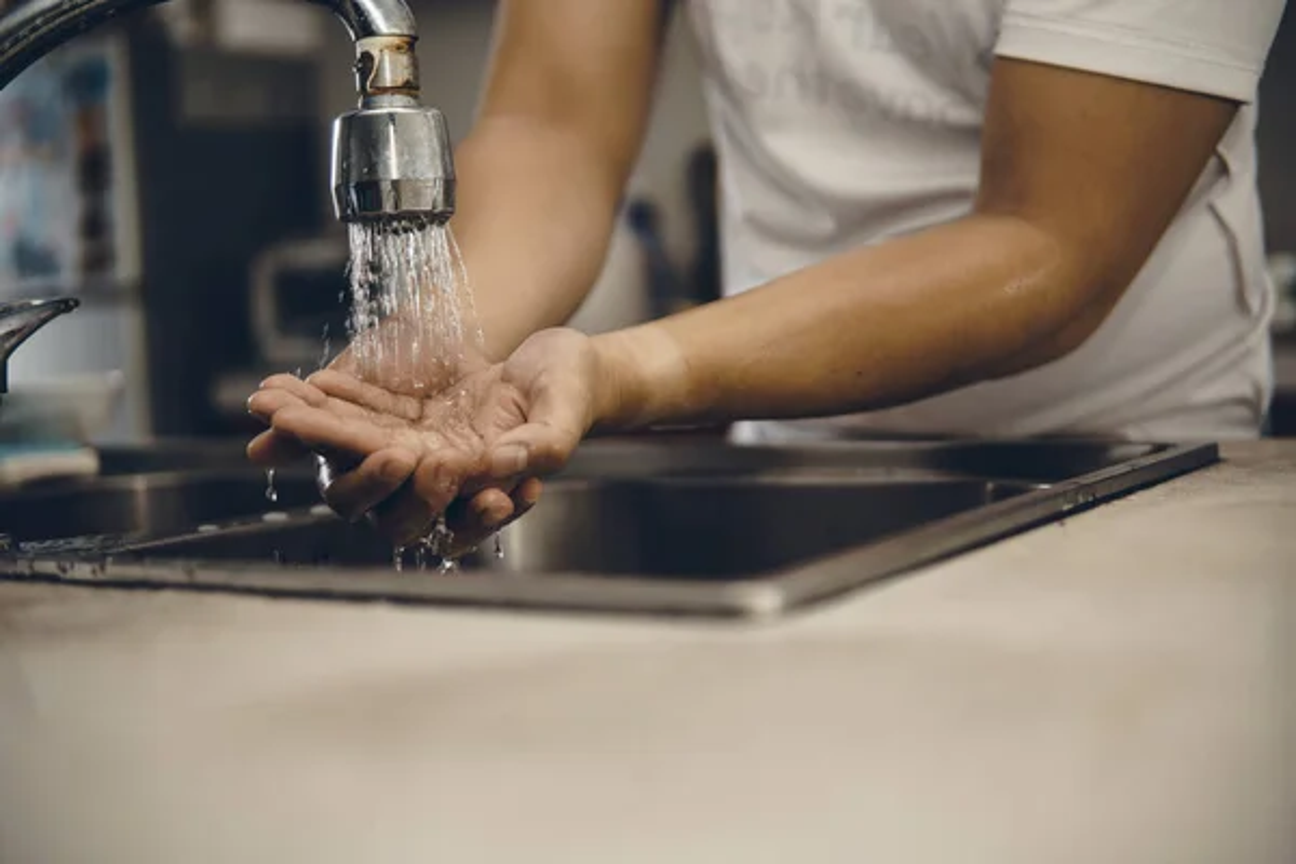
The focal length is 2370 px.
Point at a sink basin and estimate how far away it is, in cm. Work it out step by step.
Pixel: (640, 528)
Edges: (135, 554), (1029, 489)
Size in pixels = sqrt((1029 - 135)^2 + (554 - 489)^2) = 896 px
True size ≈ 42.0 cm
Distance from the camera = focal length * true size / size in pixels = 2370 * 42.0 / 896 = 111.1 cm
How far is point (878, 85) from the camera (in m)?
1.119
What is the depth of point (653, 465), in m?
1.135
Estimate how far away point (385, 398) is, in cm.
93.7
